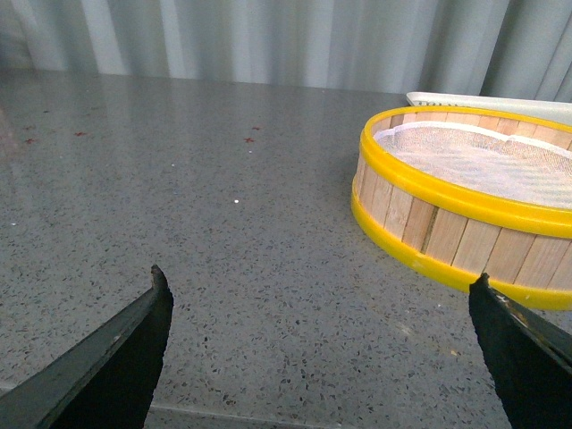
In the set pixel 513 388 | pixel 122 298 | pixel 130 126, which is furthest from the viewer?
pixel 130 126

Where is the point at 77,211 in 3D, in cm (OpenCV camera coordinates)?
(-17.4, -0.7, 29.5)

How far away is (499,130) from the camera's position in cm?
37.1

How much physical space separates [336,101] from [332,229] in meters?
0.438

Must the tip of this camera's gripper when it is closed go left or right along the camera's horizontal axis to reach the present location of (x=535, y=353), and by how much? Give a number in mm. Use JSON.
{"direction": "right", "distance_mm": 45}

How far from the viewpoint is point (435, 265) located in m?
0.234

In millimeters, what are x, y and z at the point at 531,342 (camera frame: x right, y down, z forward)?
(54, 27, 77)

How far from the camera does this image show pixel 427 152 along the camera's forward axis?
1.187ft

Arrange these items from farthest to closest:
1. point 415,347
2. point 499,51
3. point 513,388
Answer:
point 499,51, point 415,347, point 513,388

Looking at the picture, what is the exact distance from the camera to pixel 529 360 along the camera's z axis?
78 millimetres

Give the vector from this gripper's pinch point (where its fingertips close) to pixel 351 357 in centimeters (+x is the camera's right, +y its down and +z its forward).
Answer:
(2.6, 5.1, 8.4)

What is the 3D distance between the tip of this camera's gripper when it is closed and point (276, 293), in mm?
124

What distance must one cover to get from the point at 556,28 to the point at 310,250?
2.254ft

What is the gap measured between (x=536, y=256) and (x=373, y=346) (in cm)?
10.9

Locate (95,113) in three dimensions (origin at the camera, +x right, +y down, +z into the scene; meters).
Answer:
(-0.285, -0.160, 0.529)

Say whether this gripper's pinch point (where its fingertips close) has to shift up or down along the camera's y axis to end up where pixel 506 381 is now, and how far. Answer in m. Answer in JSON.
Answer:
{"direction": "down", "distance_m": 0.017}

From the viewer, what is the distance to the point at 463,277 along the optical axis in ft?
0.741

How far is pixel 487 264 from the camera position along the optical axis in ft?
0.713

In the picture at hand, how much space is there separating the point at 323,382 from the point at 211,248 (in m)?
0.126

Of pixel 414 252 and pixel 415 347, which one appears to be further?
pixel 414 252

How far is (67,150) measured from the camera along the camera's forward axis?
402 mm

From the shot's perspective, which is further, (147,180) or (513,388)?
(147,180)

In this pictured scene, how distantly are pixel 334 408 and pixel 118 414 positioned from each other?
115 millimetres

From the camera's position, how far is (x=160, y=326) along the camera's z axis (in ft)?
0.295

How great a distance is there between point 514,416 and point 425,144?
328mm

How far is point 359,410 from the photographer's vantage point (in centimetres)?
16.2

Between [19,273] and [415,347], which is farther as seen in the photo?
[19,273]
